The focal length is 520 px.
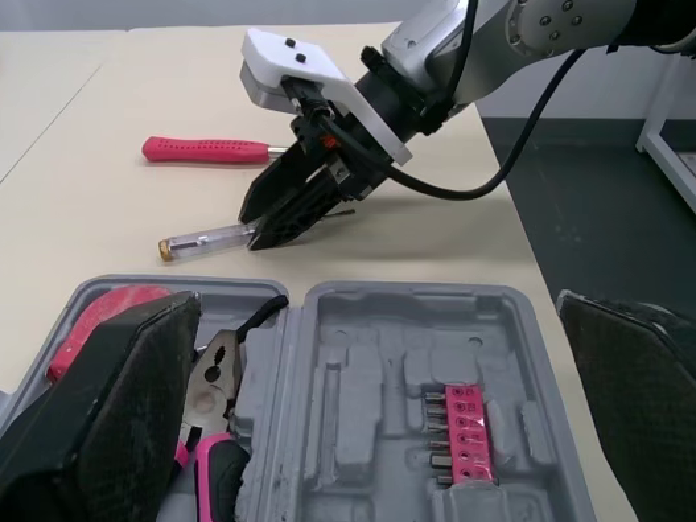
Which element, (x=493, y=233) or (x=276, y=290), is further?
(x=493, y=233)

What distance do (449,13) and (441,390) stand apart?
0.197 meters

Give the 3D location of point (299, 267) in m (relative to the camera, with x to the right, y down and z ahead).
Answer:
(-0.030, 0.004, 0.321)

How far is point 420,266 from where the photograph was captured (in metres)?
0.321

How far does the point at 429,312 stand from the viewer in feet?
0.907

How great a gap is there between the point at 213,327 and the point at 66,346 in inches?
2.79

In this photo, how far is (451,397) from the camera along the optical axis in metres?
0.231

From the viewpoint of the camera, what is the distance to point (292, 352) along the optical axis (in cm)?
24.7

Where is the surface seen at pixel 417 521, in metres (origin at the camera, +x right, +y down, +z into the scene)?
(0.028, 0.102, 0.205)

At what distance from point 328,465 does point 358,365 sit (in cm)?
4.9

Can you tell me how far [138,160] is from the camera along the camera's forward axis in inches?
16.36

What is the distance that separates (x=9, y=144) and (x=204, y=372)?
33.3cm

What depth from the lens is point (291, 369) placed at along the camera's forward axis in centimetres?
24.0

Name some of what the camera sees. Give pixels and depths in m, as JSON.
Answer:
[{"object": "matt grey plastic tool case", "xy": [361, 336], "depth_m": 0.272}]

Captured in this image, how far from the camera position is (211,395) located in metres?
0.232

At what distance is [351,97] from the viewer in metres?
0.282

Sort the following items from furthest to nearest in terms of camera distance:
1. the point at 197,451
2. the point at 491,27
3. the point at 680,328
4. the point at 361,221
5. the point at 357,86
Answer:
the point at 361,221 > the point at 357,86 > the point at 491,27 > the point at 197,451 > the point at 680,328

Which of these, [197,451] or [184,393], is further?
[197,451]
